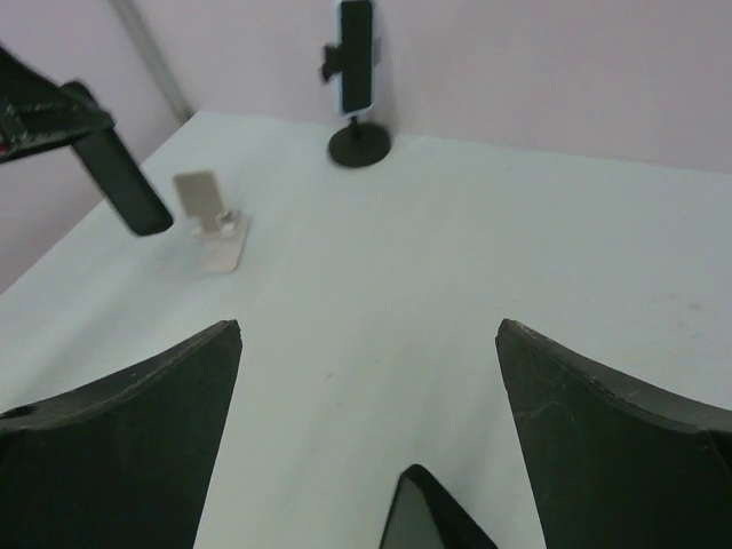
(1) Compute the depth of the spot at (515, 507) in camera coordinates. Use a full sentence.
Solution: The range from the camera to the spot at (515, 507) is 39.2 cm.
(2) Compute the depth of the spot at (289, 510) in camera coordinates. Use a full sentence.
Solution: The range from the camera to the spot at (289, 510) is 42.5 cm.
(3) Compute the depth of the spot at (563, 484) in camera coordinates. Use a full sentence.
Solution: The range from the camera to the spot at (563, 484) is 10.0 cm.
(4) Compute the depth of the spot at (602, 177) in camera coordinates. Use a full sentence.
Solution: The range from the camera to the spot at (602, 177) is 61.6 cm.
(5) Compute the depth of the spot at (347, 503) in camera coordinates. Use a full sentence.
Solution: The range from the camera to the spot at (347, 503) is 41.9 cm.
